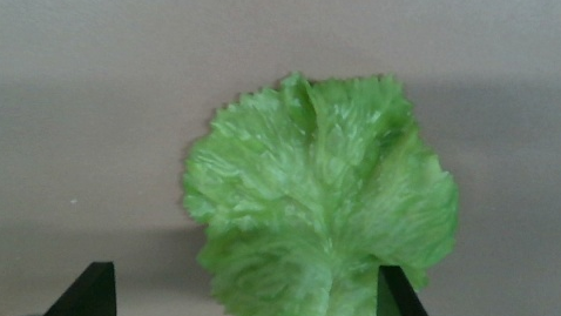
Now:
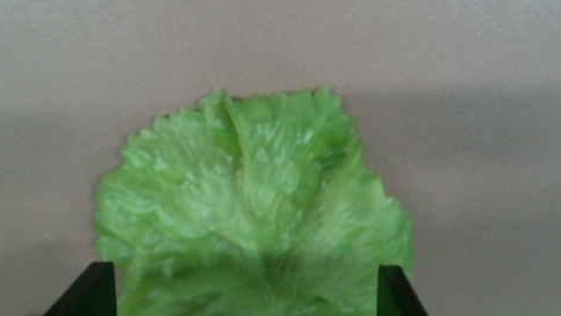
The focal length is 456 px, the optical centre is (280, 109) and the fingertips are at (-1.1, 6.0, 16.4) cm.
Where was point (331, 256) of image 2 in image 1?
[388, 219]
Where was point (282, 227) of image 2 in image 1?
[345, 193]
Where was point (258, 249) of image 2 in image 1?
[324, 211]
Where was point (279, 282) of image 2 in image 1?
[340, 240]
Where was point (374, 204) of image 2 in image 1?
[431, 177]
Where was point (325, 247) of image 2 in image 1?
[384, 211]
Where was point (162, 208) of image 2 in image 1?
[245, 172]
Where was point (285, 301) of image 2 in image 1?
[343, 257]
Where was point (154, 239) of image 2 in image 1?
[235, 199]
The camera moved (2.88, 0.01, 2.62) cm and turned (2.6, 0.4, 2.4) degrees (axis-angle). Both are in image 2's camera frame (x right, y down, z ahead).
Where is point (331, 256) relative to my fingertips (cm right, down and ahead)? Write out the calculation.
Same point in image 1: (388, 219)
Lens distortion: small
With the camera's turn undone = (388, 219) rotated by (-2.6, -0.4, -2.4) degrees = (391, 236)
Parallax in x = 391 - 331 = 60 px
Pixels from centre = 391 - 280 = 111 px
Depth = (focal length * move right - pixels from centre * move ahead) / parallax = (456 * 2.88 - 111 * 2.62) / 60 = (1313.28 - 290.82) / 60 = 1022.46 / 60 = 17.0 cm
Right of the camera = (x - centre x) * depth / focal length = (331 - 280) * 17.0 / 456 = 1.9 cm
Down from the camera = (y - centre y) * depth / focal length = (256 - 109) * 17.0 / 456 = 5.5 cm
Offset = (right, down, depth) - fingertips = (1.9, 5.5, 17.0) - (-1.1, 6.0, 16.4) = (3.0, -0.5, 0.6) cm
Between the fingers? maybe
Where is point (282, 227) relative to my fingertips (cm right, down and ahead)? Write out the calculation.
Same point in image 1: (345, 193)
Lens distortion: small
With the camera's turn undone = (345, 193) rotated by (-2.6, -0.4, -2.4) degrees = (346, 212)
Parallax in x = 346 - 282 = 64 px
Pixels from centre = 346 - 280 = 66 px
Depth = (focal length * move right - pixels from centre * move ahead) / parallax = (456 * 2.88 - 66 * 2.62) / 64 = (1313.28 - 172.92) / 64 = 1140.36 / 64 = 17.8 cm
Right of the camera = (x - centre x) * depth / focal length = (282 - 280) * 17.8 / 456 = 0.1 cm
Down from the camera = (y - centre y) * depth / focal length = (227 - 109) * 17.8 / 456 = 4.6 cm
Offset = (right, down, depth) - fingertips = (0.1, 4.6, 17.8) - (-1.1, 6.0, 16.4) = (1.2, -1.4, 1.4) cm
Between the fingers? no
